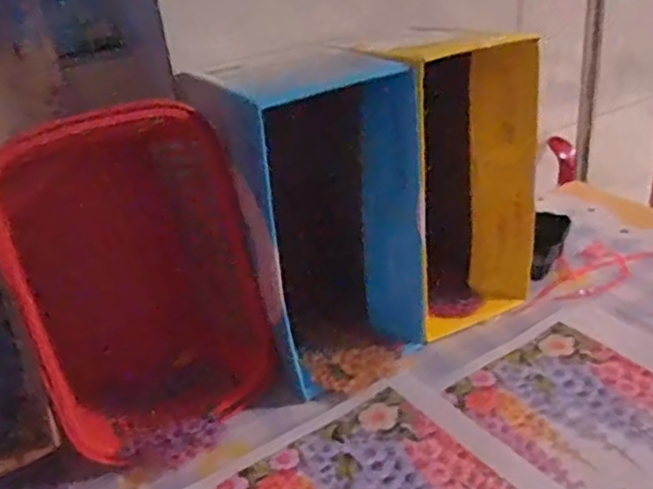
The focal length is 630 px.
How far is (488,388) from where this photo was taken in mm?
448

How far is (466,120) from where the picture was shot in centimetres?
50.9

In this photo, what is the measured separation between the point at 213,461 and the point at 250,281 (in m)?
0.126

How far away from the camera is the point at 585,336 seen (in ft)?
1.599

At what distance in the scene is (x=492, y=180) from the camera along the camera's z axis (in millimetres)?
520

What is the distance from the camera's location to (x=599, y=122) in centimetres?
101.6

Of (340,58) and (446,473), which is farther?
(340,58)

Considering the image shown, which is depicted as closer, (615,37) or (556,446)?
(556,446)

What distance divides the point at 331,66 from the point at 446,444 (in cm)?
27.0

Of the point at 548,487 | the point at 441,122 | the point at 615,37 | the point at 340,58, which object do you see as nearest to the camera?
the point at 548,487

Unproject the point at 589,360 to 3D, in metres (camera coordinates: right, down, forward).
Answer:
(0.195, 0.086, 0.465)

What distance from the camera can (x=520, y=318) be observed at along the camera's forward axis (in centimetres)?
52.6

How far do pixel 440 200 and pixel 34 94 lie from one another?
1.147ft

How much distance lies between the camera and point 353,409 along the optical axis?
0.442 meters

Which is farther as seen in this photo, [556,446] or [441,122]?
[441,122]

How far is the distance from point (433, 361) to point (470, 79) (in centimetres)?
22.1

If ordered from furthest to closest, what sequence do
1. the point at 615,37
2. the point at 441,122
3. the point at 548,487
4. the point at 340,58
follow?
the point at 615,37 → the point at 441,122 → the point at 340,58 → the point at 548,487

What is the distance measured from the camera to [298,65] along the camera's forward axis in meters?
0.461

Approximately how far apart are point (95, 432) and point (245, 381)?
0.107 m

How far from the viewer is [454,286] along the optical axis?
564mm

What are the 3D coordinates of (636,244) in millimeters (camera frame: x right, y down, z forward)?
(308, 0, 621)

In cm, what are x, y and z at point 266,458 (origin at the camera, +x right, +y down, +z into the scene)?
(-3.9, 13.9, 40.8)

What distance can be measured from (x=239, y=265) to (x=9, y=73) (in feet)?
0.808
